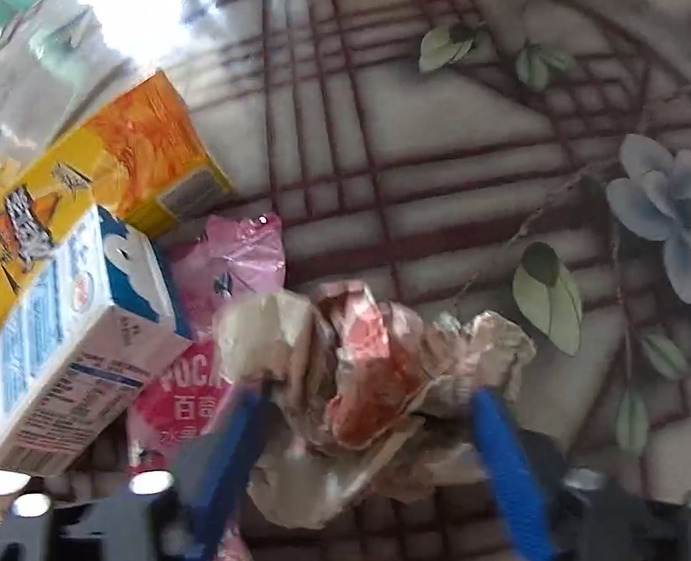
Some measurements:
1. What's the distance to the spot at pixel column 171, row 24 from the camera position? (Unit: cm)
around 24.9 centimeters
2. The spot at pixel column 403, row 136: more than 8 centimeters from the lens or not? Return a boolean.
true
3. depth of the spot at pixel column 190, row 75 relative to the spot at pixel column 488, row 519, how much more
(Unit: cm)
around 9.5 centimeters
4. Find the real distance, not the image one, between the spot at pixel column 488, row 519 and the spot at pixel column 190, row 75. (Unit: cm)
around 26.4 centimeters
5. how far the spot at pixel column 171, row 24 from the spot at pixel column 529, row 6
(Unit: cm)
around 23.2 centimeters
